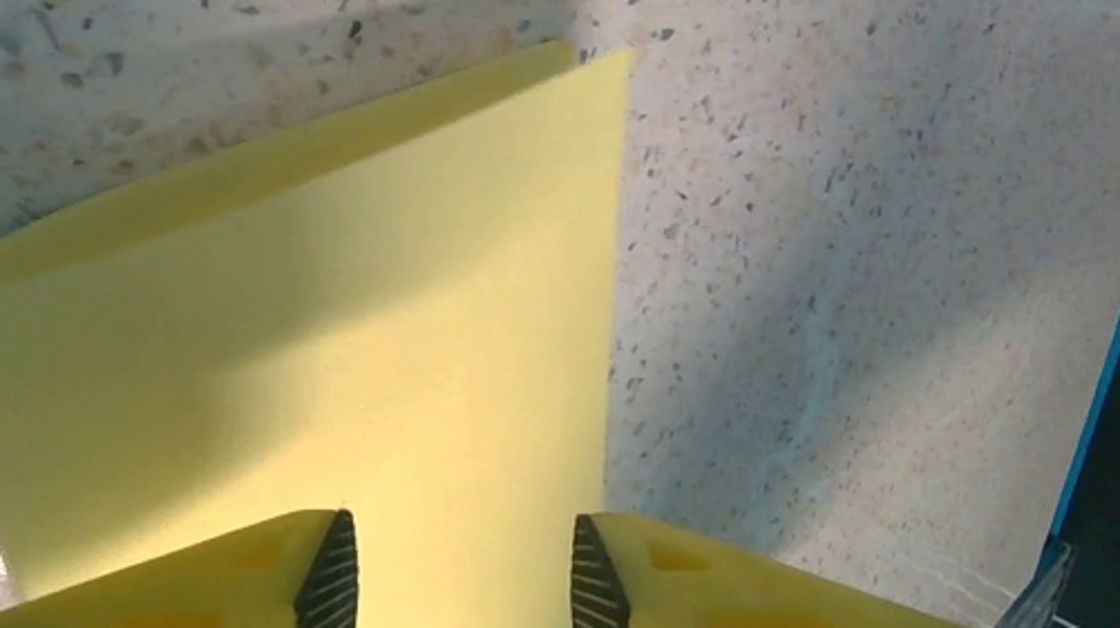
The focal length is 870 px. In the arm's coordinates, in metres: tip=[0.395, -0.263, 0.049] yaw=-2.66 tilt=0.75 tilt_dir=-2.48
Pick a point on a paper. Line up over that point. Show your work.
Paper: at (349, 311)
Going straight down, the gripper lands at: (283, 414)
Offset right in the picture ≈ 0.011 m
Offset up in the picture ≈ 0.012 m
Picture right, in the arm's axes = (cos(yaw), sin(yaw)) = (cos(-2.66), sin(-2.66)) = (-0.886, -0.463)
Picture up, in the arm's axes = (-sin(yaw), cos(yaw)) = (0.463, -0.886)
Move = offset right · picture right + offset up · picture up = 0.011 · (-0.886, -0.463) + 0.012 · (0.463, -0.886) = (-0.004, -0.016) m
Goal = tip + move = (0.395, -0.263) + (-0.004, -0.016) = (0.391, -0.279) m
Length of the move = √((-0.004)² + (-0.016)²) = 0.016 m
Lined up to begin with (within 0.02 m)? 0.016 < 0.02, so yes
